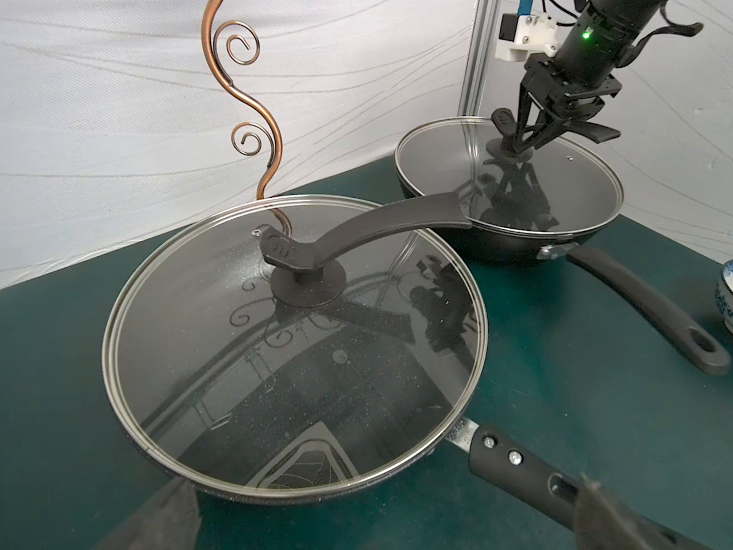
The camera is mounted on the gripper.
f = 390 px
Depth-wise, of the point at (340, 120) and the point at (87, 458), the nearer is the point at (87, 458).
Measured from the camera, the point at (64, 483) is 30.6 centimetres away.
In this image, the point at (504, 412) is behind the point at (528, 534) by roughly 7.3 centimetres.
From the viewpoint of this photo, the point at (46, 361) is 38.5 centimetres away.
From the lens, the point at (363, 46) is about 59.3 centimetres away.
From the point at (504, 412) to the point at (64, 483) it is 37.0 centimetres.
